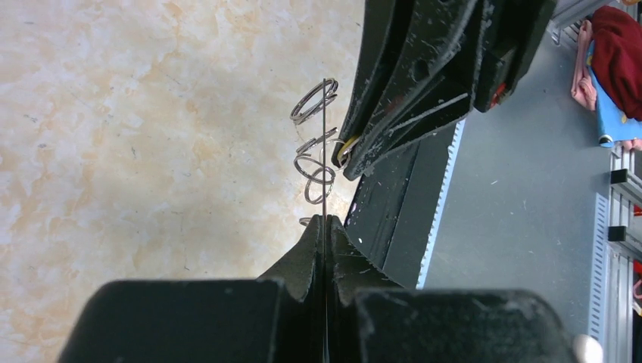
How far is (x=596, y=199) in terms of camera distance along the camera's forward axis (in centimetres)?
61.3

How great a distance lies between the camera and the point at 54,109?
0.288 meters

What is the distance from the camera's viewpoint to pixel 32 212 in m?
0.268

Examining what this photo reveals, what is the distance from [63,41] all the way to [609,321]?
85.8cm

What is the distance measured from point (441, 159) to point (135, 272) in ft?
1.301

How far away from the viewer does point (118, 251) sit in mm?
288

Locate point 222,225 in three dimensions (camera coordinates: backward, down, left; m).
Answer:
(-0.329, 0.045, 0.105)

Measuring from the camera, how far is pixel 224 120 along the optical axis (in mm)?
352

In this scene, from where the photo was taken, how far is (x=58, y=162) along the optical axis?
282 millimetres

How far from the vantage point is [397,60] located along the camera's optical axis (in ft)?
0.483

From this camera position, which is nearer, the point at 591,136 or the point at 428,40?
the point at 428,40

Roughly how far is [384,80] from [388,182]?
0.280 metres

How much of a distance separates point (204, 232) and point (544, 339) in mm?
324

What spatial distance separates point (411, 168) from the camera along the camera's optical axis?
0.445 meters

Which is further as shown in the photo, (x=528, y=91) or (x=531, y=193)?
(x=528, y=91)

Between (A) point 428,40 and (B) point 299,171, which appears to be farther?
(B) point 299,171

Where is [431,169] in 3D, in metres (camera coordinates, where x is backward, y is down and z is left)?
(-0.455, -0.016, -0.147)
